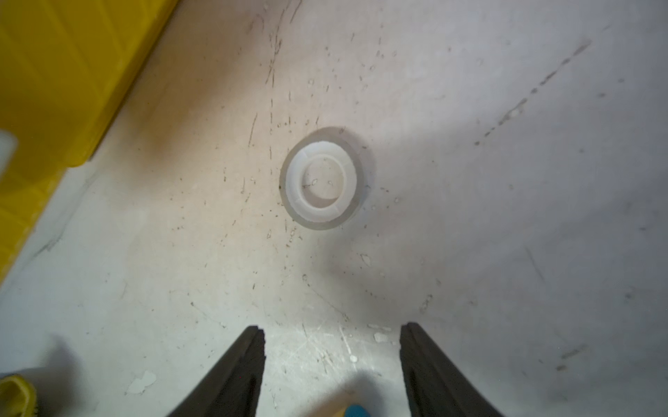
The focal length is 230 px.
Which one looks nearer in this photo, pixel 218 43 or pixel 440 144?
pixel 440 144

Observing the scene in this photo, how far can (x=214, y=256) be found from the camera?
0.500ft

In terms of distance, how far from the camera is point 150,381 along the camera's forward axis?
0.168 m

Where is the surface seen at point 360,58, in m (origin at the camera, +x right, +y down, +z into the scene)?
(0.016, -0.072, 0.125)

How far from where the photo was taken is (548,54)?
98mm

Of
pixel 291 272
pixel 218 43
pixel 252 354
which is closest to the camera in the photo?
pixel 252 354

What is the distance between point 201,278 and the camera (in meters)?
0.155

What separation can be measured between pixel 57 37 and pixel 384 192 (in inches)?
7.46

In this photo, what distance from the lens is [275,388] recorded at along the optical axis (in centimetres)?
13.5

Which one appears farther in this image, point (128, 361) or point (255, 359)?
point (128, 361)

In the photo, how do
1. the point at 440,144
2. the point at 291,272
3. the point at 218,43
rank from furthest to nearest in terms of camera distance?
the point at 218,43 → the point at 291,272 → the point at 440,144

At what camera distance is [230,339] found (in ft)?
0.480

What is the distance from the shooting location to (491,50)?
0.105 meters

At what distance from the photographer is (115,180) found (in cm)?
18.7

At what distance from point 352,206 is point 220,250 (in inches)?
3.65

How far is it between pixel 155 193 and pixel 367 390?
7.21 inches

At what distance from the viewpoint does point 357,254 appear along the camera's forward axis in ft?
0.401

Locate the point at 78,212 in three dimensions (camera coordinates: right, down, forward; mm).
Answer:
(-219, 8, 203)

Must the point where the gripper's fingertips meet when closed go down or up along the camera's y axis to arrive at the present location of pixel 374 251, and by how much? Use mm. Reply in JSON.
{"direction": "up", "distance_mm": 28}

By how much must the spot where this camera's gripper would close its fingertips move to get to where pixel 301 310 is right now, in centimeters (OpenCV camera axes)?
(-1.7, 0.6, 3.6)

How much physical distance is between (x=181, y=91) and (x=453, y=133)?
17.9 cm

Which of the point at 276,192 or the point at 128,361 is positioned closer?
the point at 276,192

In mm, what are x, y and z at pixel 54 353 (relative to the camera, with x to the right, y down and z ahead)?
(-244, 125, 207)

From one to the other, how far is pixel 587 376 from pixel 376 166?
116 millimetres

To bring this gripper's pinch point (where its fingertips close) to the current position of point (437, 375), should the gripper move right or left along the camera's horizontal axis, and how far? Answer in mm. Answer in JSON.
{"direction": "right", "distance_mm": 32}

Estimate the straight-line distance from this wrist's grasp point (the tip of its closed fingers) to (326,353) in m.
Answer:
0.040

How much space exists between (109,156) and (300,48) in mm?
178
